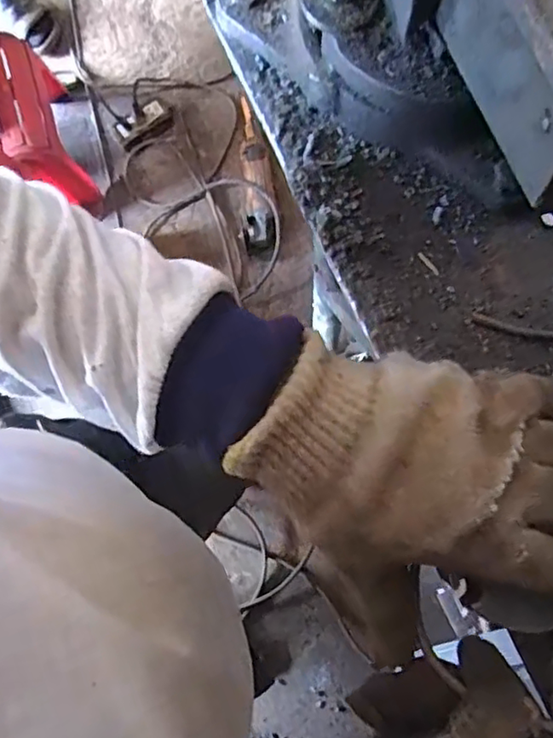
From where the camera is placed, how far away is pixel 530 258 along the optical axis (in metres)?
0.369

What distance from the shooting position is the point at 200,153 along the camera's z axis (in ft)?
4.542

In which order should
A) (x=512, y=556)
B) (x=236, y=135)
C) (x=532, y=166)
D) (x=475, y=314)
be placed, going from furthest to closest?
(x=236, y=135) → (x=475, y=314) → (x=532, y=166) → (x=512, y=556)

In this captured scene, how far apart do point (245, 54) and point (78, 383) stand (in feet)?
0.857

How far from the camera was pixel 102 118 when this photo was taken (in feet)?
4.596

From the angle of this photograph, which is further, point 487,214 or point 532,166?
point 487,214

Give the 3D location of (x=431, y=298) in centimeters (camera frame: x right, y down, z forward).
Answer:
(9.5, -4.3, 36.7)

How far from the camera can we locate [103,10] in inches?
58.36

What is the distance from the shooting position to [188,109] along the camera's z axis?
140.8 cm

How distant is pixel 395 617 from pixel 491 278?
21.0 cm

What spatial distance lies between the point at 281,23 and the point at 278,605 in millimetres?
1043

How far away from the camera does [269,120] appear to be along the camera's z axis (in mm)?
392

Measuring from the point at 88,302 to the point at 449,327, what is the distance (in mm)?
216

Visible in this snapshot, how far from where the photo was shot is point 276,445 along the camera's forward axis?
240mm

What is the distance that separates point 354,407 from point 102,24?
156.1 cm

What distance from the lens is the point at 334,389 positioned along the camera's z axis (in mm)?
248

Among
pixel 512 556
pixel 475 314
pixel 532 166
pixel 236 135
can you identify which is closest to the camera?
pixel 512 556

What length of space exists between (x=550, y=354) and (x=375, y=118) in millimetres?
177

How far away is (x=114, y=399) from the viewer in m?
0.249

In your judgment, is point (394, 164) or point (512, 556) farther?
point (394, 164)

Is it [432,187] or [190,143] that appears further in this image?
[190,143]

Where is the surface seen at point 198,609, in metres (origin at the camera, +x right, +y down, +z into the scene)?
(-0.038, 0.118, 0.294)

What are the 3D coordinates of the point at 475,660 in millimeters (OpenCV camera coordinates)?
(92, 135, 268)
